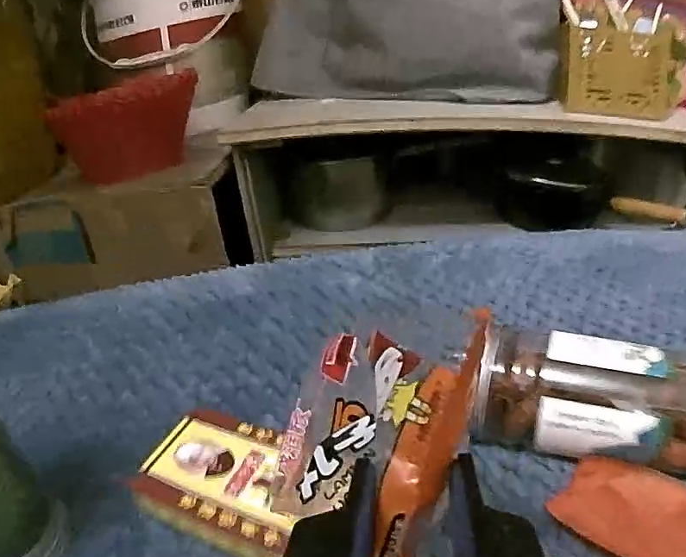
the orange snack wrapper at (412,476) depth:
111 mm.
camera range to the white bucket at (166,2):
765 mm.
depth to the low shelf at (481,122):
676 mm.
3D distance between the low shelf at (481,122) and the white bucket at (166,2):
548 mm.
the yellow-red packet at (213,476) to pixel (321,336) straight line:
123 mm.
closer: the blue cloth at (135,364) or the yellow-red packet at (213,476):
The yellow-red packet.
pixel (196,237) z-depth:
644 mm.
